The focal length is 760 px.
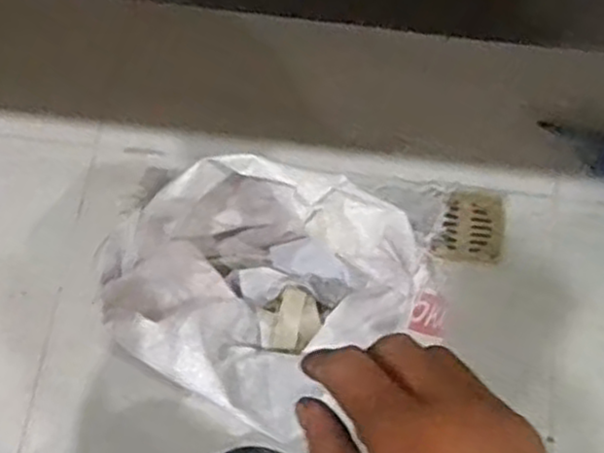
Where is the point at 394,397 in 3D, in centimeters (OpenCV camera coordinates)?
(3.4, 6.3, 27.8)

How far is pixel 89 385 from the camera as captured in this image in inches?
34.84

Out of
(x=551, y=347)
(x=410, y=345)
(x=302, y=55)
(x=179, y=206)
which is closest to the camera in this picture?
(x=410, y=345)

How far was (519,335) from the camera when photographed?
35.44 inches

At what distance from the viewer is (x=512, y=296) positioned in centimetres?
92.2

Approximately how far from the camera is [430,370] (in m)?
0.294

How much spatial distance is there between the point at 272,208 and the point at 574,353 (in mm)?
408

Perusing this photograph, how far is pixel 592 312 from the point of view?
91.7 centimetres

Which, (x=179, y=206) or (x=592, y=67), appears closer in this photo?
(x=179, y=206)

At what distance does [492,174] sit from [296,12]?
2.267ft

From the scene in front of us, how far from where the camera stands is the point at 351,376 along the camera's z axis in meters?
0.291

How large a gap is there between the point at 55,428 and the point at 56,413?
0.017 meters

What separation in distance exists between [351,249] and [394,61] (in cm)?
40.5

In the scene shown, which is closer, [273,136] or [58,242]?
[58,242]

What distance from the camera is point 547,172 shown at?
0.988 m

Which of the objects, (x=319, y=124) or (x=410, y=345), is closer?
(x=410, y=345)

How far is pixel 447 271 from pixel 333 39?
13.27 inches

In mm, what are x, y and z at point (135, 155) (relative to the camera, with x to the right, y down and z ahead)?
(-220, -94, 1018)

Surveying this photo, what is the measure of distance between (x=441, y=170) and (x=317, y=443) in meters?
0.716

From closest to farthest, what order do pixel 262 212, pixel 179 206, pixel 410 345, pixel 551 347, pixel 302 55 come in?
1. pixel 410 345
2. pixel 179 206
3. pixel 262 212
4. pixel 551 347
5. pixel 302 55

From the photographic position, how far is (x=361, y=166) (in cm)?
99.4

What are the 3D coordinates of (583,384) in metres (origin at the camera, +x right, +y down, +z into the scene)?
(0.334, 0.188, 0.888)

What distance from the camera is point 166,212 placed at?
0.691m
